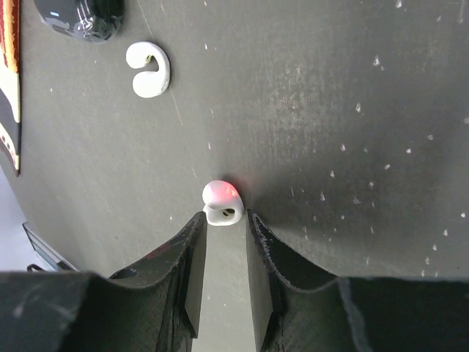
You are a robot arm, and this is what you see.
how far left or right do the fingers have to go to be in line with the patchwork placemat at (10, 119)
(Unit: cm) Use signs: + is left.
29.5

how far forward must the claw go to be level with the patchwork placemat
(Unit: cm)
22.5

how much further forward from the jaw tips to the glossy white earbud at (149, 83)
(Unit: cm)
5.2

Does the glossy white earbud at (149, 83) lie left or right of the jaws?
left

